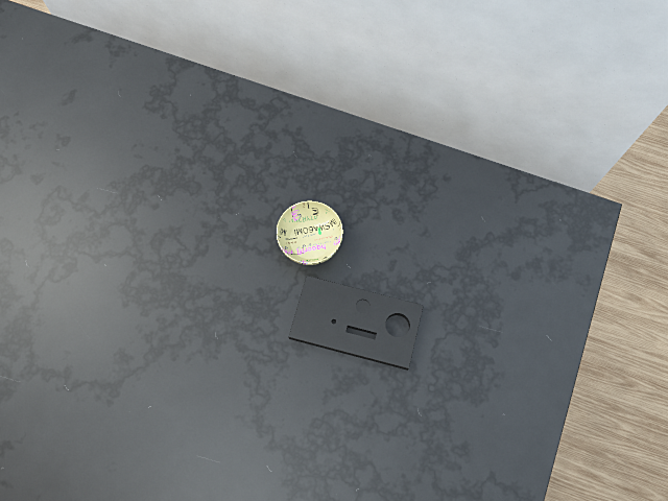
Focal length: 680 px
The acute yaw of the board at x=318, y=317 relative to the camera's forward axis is 75 deg.
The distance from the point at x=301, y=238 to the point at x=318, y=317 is 140mm.
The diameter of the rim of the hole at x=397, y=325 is 38mm.
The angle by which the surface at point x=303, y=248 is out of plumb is 90 deg.
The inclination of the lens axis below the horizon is 72 deg.
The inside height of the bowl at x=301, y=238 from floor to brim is 37mm.
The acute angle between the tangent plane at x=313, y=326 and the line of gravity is 90 deg.
